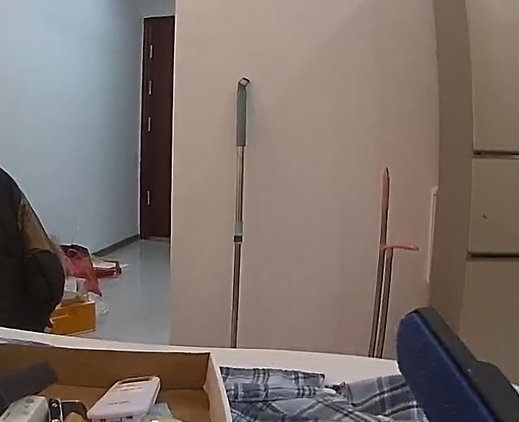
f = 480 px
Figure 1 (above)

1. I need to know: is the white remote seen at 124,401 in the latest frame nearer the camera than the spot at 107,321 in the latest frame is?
yes
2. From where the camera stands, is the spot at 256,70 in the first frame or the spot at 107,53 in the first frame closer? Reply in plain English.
Pretty sure it's the spot at 256,70 in the first frame.
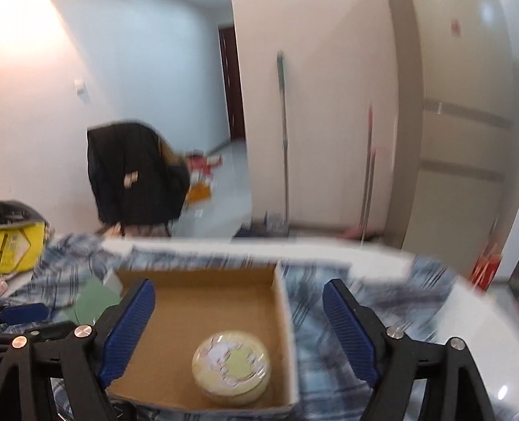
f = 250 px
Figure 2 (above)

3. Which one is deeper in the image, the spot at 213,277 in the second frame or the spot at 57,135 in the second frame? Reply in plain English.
That would be the spot at 57,135 in the second frame.
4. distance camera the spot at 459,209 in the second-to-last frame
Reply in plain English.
It's about 122 centimetres away.
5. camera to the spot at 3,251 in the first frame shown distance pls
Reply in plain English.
136 centimetres or so.
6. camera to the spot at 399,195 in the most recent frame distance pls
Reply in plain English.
It's about 120 centimetres away.
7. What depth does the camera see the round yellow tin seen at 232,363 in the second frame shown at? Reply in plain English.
It's roughly 19 centimetres from the lens.
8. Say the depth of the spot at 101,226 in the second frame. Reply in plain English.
I'd say 183 centimetres.
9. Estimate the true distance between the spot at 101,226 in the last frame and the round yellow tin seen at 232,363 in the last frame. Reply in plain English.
~212 centimetres
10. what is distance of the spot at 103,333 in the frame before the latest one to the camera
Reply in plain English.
The spot at 103,333 in the frame before the latest one sits about 230 centimetres away.
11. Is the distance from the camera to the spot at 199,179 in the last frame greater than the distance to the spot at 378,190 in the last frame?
yes
